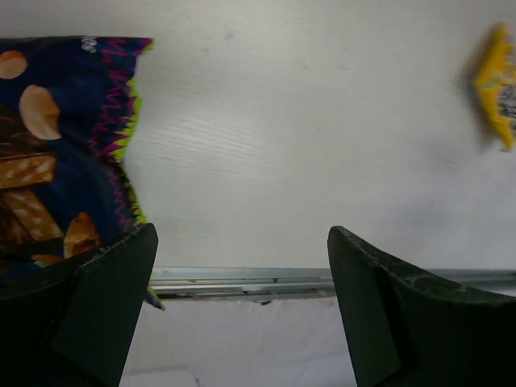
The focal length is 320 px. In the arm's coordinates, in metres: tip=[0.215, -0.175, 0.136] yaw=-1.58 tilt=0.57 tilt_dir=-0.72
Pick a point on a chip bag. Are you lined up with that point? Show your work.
Chip bag: pixel (70, 101)
Where the gripper would land: (187, 152)
Gap right in the image ≈ -0.066 m
Gap up in the image ≈ 0.054 m
Image right, in the arm's axes = (cos(yaw), sin(yaw)) = (cos(-1.58), sin(-1.58)) = (-0.009, -1.000)
Image up, in the arm's axes = (-sin(yaw), cos(yaw)) = (1.000, -0.009)
Move = gap right × image right + gap up × image up = -0.066 × (-0.009, -1.000) + 0.054 × (1.000, -0.009) = (0.055, 0.066) m
New position = tip + move = (0.215, -0.175) + (0.055, 0.066) = (0.270, -0.109) m
Length of the move = √(0.055² + 0.066²) = 0.086 m
Lined up (within 0.02 m)? 0.086 ≥ 0.02, so no
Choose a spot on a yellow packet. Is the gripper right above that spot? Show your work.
Yellow packet: pixel (495, 80)
Where the gripper would land: (187, 152)
Gap right in the image ≈ 0.300 m
Gap up in the image ≈ 0.046 m
Image right, in the arm's axes = (cos(yaw), sin(yaw)) = (cos(-1.58), sin(-1.58)) = (-0.009, -1.000)
Image up, in the arm's axes = (-sin(yaw), cos(yaw)) = (1.000, -0.009)
Move = gap right × image right + gap up × image up = 0.300 × (-0.009, -1.000) + 0.046 × (1.000, -0.009) = (0.043, -0.300) m
New position = tip + move = (0.215, -0.175) + (0.043, -0.300) = (0.258, -0.475) m
Length of the move = √(0.043² + (-0.300)²) = 0.303 m
Lined up (within 0.02 m)? 0.303 ≥ 0.02, so no
